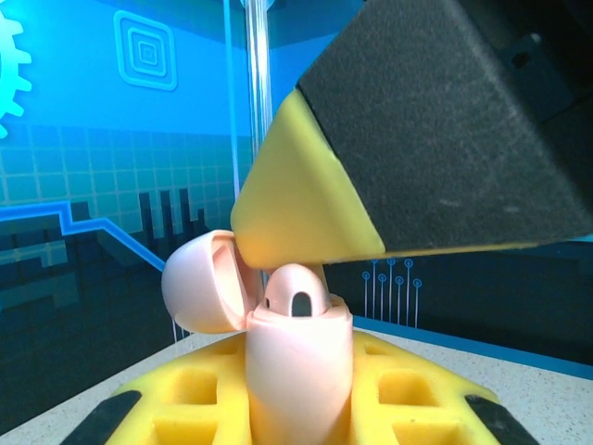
Out of the surface at <401, 216> and the surface at <111, 129>, the one further from the camera is the surface at <111, 129>.
distance from the surface at <151, 133> to the surface at <119, 320> is roughly 32.6 centimetres
In camera coordinates, the surface at <37, 360> has a depth of 50.1 centimetres.
The surface at <151, 133> appears at a camera distance of 63.5 centimetres.
A string stretched from the surface at <111, 129> to the surface at <401, 216> would measure 62.4 centimetres.
From the lens, the surface at <266, 410> is about 6.0 centimetres away.
Seen from the camera, the surface at <119, 320> lies at a depth of 60.1 centimetres.
Measured from the camera, the surface at <21, 133> is 47.5 centimetres away.
